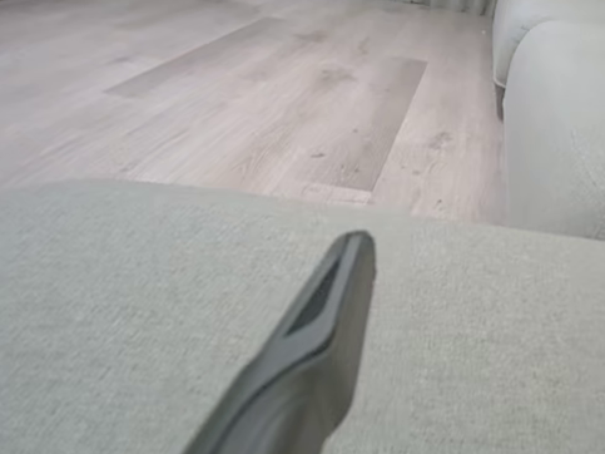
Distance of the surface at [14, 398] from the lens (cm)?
26.5 cm
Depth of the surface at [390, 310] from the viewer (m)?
0.303 m
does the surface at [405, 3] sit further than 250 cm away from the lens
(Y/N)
Y
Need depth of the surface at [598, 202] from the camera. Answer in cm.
56.2 cm
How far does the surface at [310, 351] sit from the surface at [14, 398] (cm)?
21.8 cm
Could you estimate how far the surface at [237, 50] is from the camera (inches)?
84.1 in
